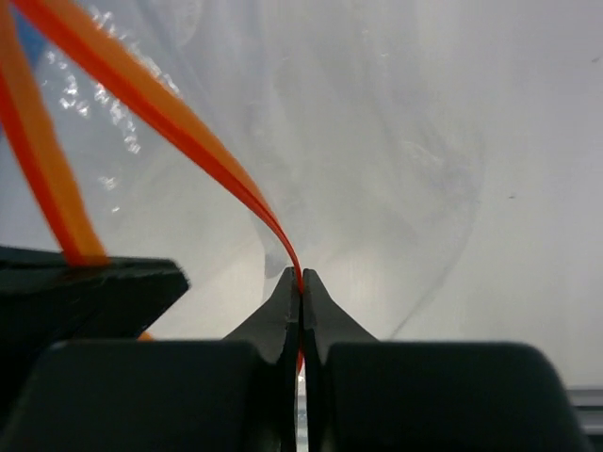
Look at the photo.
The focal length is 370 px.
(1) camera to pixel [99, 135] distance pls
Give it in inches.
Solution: 13.5 in.
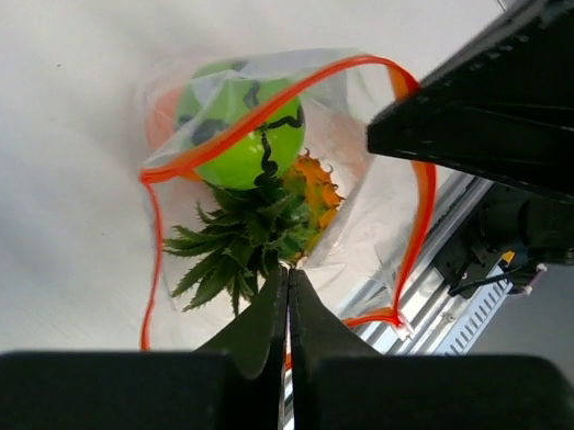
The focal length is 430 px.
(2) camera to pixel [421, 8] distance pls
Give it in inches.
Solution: 20.9 in.
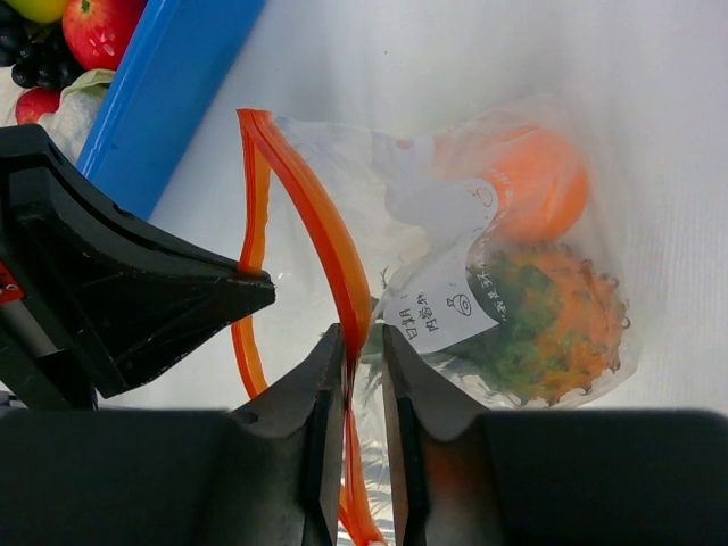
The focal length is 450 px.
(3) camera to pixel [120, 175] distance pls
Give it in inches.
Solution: 14.7 in.
